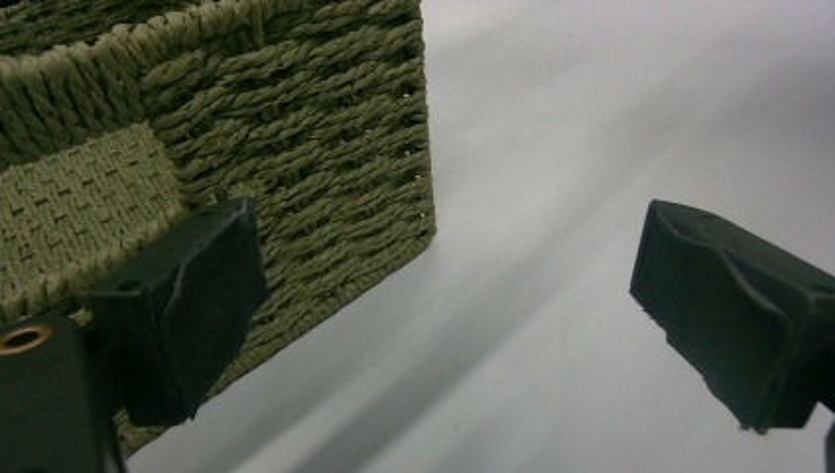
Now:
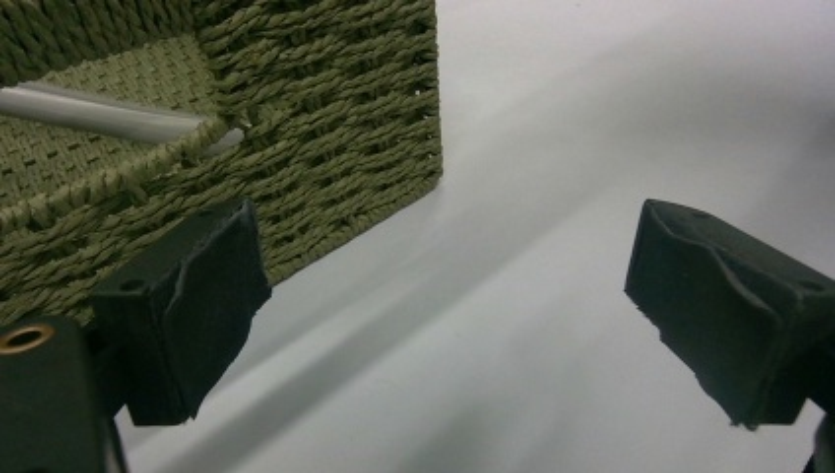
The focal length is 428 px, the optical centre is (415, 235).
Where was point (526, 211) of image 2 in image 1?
[527, 275]
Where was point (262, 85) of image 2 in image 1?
[231, 167]
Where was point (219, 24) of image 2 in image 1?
[176, 111]
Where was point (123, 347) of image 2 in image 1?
on the gripper
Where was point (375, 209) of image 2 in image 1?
[363, 277]
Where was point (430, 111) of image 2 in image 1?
[421, 172]
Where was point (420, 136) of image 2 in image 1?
[411, 198]
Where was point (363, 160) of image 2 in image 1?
[348, 229]
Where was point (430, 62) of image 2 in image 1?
[420, 123]
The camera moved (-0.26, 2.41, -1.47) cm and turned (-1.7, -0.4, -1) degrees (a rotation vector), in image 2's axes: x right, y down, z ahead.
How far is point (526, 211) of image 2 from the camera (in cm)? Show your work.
Same point in image 1: (527, 275)
Lens distortion: small
Corrected for the turn = (527, 275) rotated by (1.7, 0.4, 1) degrees = (529, 264)
Disparity in y = 264 − 211 = 53 px
Pixels from centre = 264 − 235 = 29 px
Depth = (focal length × move down − pixels from centre × move ahead) / disparity = (428 × 2.41 − 29 × (-1.47)) / 53 = (1031.48 − (-42.63)) / 53 = 1074.11 / 53 = 20.3 cm
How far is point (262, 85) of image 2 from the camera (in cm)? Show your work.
Same point in image 1: (231, 167)
Lens distortion: small
Corrected for the turn = (231, 167) rotated by (1.7, 0.4, 1) degrees = (235, 151)
Disparity in y = 151 − 85 = 66 px
Pixels from centre = 151 − 235 = -84 px
Depth = (focal length × move down − pixels from centre × move ahead) / disparity = (428 × 2.41 − (-84) × (-1.47)) / 66 = (1031.48 − 123.48) / 66 = 908 / 66 = 13.8 cm
